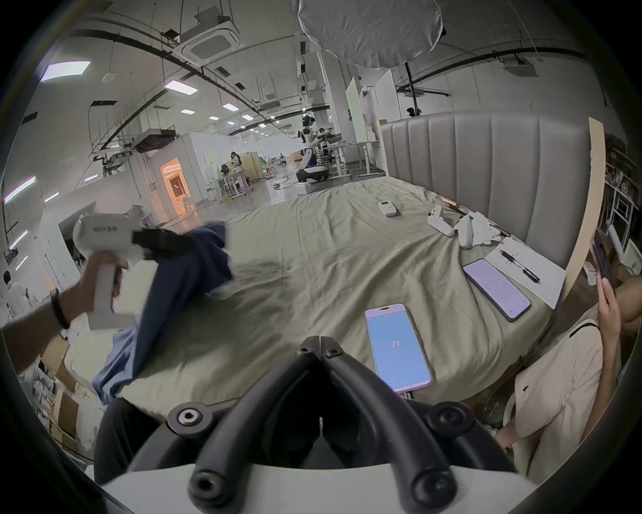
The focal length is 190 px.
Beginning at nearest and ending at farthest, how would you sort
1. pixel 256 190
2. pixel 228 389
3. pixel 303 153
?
pixel 228 389, pixel 303 153, pixel 256 190

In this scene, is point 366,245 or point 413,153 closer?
point 366,245

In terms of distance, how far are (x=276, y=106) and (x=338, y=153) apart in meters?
4.423

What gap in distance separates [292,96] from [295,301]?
8.661 m

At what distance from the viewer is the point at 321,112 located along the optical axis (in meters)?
6.076

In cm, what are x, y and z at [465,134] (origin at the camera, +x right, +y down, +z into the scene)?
(47.1, -40.2, 41.3)

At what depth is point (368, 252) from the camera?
0.467m

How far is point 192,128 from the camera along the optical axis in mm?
5341

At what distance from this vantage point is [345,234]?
1.887ft

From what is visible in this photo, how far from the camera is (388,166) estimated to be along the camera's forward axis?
3.514ft

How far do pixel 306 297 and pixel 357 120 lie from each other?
4.421 metres

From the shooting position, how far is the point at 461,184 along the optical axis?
53.0 cm

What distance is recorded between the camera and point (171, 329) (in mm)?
356

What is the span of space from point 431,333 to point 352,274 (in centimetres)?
20.8

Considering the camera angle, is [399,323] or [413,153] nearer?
[399,323]

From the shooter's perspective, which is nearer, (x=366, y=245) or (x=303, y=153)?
(x=366, y=245)

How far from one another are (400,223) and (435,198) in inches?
10.79

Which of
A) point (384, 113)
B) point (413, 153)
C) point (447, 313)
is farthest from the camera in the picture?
point (384, 113)

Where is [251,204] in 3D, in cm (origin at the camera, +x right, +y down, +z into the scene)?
(-149.0, -113.6, 381.2)

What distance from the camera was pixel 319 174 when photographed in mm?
3847

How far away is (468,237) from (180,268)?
0.671 metres

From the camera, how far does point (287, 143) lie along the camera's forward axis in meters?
6.595

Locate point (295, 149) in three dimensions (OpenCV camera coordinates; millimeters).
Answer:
(-1004, -4169, 6591)
